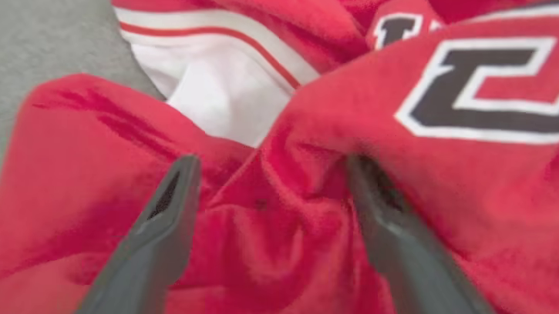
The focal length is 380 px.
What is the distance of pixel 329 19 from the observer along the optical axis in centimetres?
14.8

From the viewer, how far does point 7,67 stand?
15.5cm

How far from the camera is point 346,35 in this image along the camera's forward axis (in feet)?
0.480

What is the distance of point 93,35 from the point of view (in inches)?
6.33

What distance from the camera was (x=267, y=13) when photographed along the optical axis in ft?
0.512

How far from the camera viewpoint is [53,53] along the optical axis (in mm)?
157

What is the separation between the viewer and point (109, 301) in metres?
0.067

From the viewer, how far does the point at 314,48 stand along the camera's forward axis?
15.6 cm

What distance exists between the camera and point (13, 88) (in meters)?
0.152

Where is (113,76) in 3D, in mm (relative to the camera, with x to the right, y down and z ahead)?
(-70, -34, 156)
